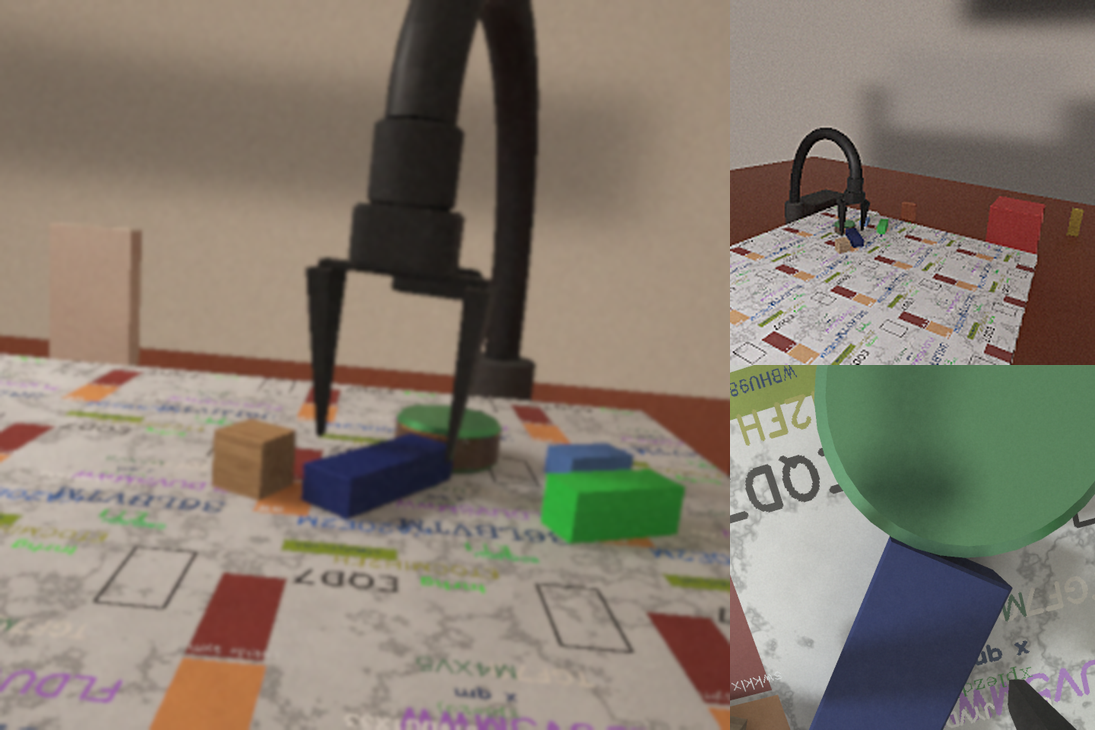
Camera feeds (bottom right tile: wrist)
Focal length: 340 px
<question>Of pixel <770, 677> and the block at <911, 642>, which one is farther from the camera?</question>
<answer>Pixel <770, 677>, it's more distant.</answer>
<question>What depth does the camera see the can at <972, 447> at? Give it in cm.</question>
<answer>Estimated at 9.0 centimeters.</answer>
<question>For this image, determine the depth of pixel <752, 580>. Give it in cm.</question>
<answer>Depth: 13.1 centimeters.</answer>
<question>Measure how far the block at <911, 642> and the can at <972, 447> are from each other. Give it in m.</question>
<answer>Looks like 0.061 meters.</answer>
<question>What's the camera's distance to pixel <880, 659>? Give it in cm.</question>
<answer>Approximately 10.8 centimeters.</answer>
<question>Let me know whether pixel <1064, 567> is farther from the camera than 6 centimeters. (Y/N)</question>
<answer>Y.</answer>
